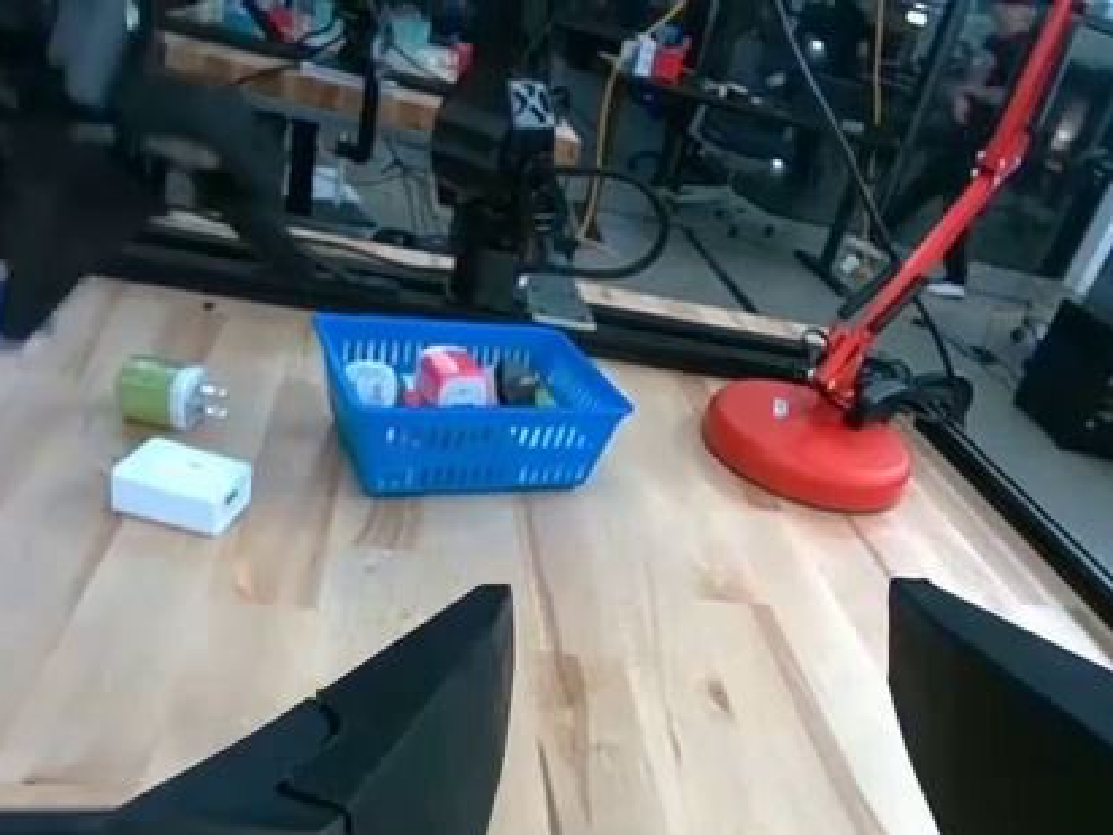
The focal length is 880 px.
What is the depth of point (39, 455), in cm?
40.7
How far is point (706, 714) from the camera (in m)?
0.373
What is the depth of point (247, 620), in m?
0.352
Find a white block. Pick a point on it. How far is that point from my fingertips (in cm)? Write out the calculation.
Where the fingertips would meet: at (719, 629), depth ~ 10.9 cm
White block: at (182, 487), depth ~ 38.1 cm
Forward = object depth - fingertip depth = 38.1 - 10.9 = 27.2 cm
Right of the fingertips ~ -20.6 cm
Down from the fingertips ~ -1.5 cm
Distance = sqrt(forward**2 + right**2 + down**2) = sqrt(27.2**2 + (-20.6)**2 + (-1.5)**2) = 34.2 cm
